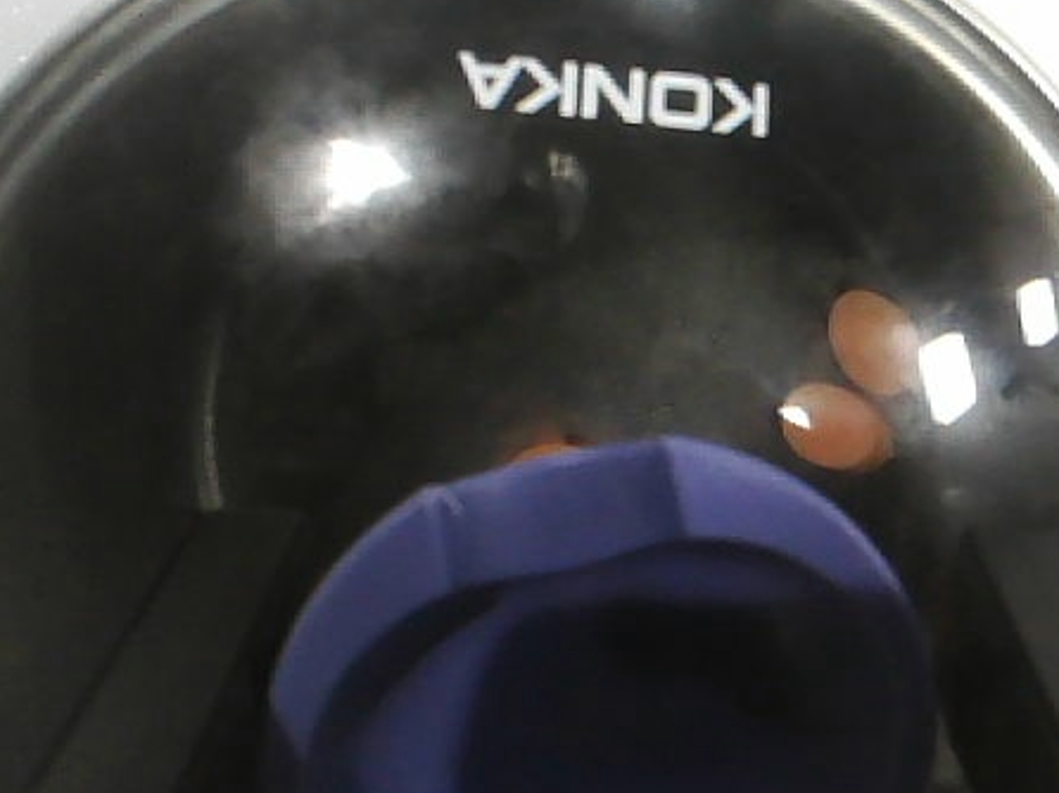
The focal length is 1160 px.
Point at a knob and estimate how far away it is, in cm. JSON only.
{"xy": [601, 706], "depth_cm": 9.2}
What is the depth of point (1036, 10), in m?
0.239
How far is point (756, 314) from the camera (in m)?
0.232
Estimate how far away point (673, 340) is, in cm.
23.2
